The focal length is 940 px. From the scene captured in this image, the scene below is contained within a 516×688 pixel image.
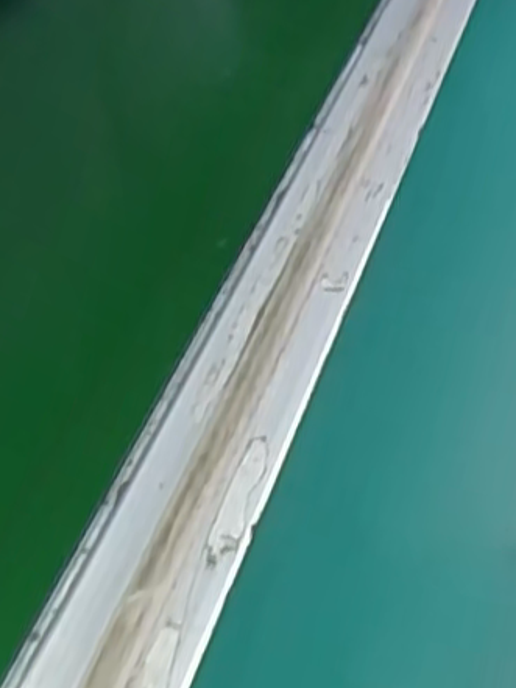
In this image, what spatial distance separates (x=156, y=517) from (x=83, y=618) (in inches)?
1.25

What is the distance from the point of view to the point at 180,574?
0.736 feet

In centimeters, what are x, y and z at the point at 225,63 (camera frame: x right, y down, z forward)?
(-2.1, -18.1, 62.1)

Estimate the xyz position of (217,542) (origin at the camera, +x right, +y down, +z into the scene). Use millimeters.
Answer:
(-10, 49, 231)

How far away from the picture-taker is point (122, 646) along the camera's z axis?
211 millimetres

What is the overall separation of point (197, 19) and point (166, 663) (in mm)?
473

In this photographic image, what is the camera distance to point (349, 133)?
0.35 metres

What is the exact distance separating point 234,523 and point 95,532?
3.7 centimetres

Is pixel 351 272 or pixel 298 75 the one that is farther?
pixel 298 75

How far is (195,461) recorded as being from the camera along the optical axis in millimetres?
247

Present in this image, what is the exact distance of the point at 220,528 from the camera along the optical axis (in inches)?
9.20

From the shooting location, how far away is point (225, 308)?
294mm

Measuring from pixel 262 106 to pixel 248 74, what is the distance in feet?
0.09

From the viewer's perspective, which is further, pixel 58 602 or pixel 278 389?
pixel 278 389

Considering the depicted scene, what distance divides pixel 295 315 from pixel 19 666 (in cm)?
12.8

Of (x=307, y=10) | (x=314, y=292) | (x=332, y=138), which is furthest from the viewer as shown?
(x=307, y=10)

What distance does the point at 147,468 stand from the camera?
0.823 feet

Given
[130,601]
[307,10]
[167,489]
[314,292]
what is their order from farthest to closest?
[307,10] > [314,292] > [167,489] > [130,601]

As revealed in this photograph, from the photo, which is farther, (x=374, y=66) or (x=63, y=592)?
(x=374, y=66)

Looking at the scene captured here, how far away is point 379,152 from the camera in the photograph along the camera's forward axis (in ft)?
1.12

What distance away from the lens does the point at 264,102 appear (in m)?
0.64

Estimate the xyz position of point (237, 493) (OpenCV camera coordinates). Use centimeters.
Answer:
(-0.5, 3.9, 24.1)
